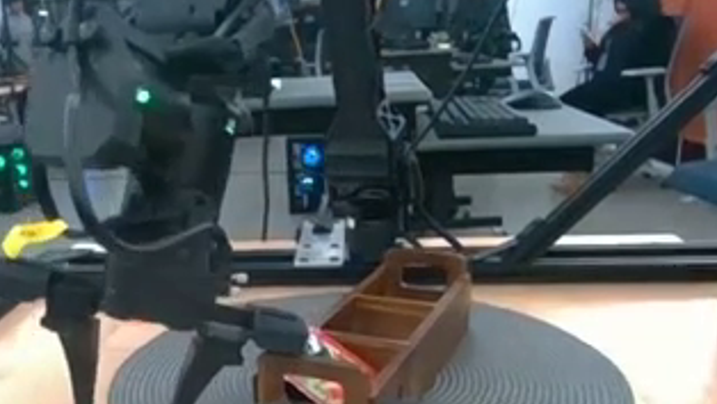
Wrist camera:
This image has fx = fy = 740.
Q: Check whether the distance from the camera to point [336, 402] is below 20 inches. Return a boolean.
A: True
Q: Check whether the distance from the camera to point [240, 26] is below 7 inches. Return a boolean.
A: False
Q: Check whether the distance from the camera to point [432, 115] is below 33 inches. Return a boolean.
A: False
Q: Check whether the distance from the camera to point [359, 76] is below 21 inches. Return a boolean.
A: False
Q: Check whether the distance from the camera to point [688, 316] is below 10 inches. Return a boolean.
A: False
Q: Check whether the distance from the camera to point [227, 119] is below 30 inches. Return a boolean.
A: True
